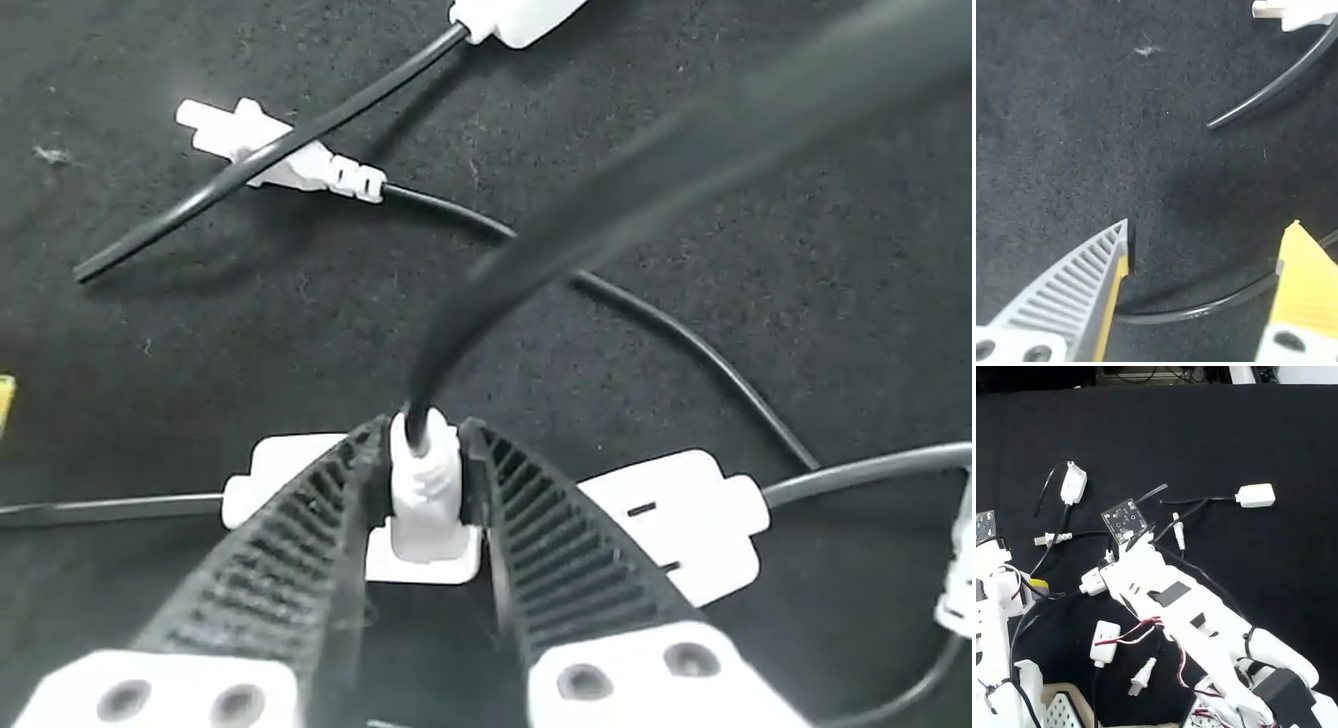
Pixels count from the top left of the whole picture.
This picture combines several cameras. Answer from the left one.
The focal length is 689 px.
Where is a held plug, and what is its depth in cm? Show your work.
Location: (411, 487)
Endpoints: (389, 489), (461, 481)
Apparent size = sqrt((461 - 389)^2 + (489 - 481)^2) = 72 px
Actual size ≈ 1.3 cm
Depth = focal length * actual size / apparent size = 689 * 1.3 / 72 = 12.4 cm
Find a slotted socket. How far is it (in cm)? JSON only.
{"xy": [677, 523], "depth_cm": 13.7}
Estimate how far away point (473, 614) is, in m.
0.150
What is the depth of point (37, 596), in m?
0.160
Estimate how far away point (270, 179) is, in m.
0.183
